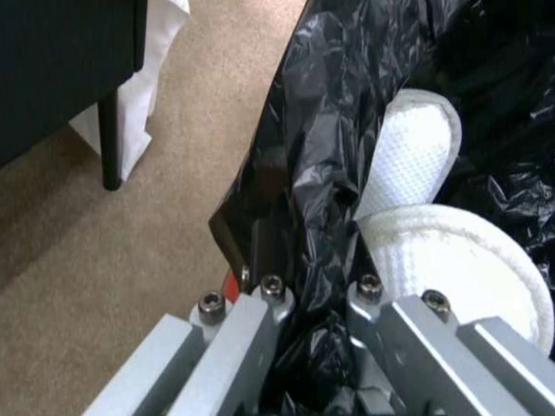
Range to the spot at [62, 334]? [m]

0.392 m

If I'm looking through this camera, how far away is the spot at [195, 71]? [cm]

65.3 cm

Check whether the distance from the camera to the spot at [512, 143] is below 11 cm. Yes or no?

no

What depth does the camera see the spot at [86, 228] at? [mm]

452 mm

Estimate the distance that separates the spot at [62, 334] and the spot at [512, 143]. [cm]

49.6 cm

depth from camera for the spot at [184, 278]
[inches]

19.1 in

